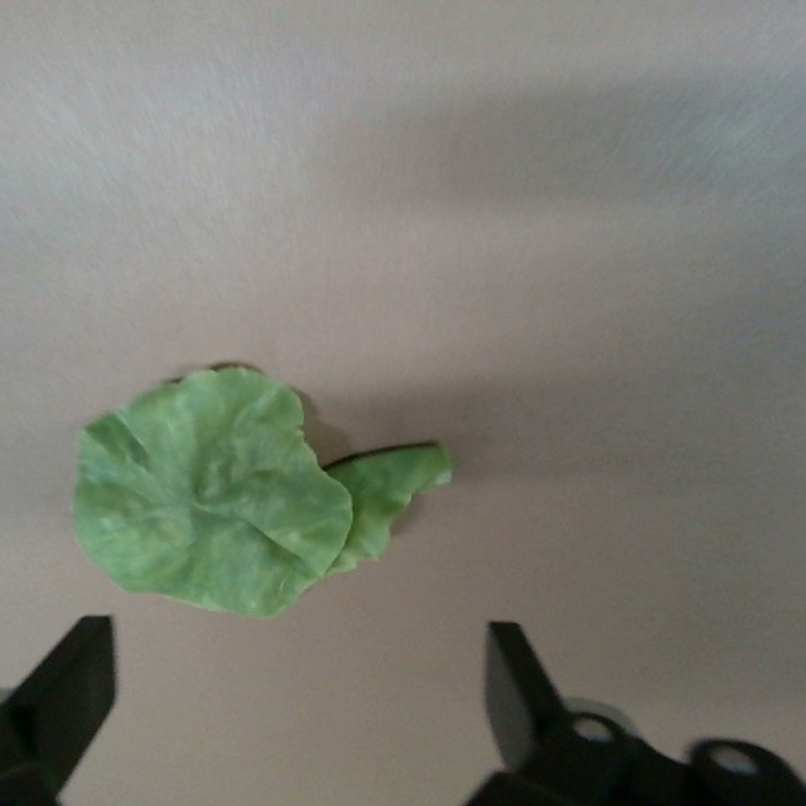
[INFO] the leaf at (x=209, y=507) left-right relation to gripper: left
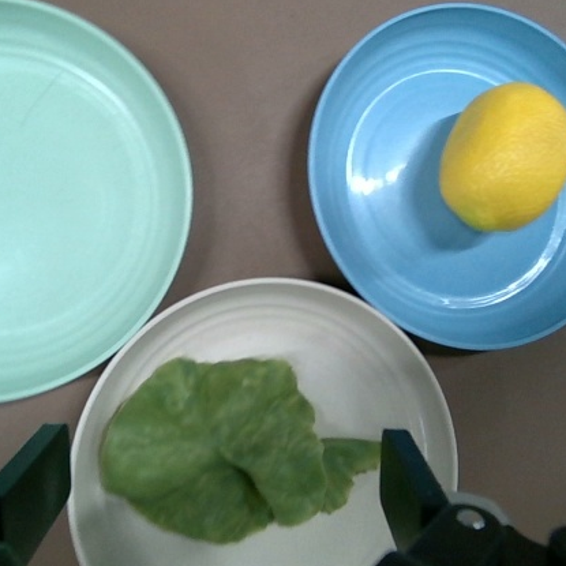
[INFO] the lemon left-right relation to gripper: right
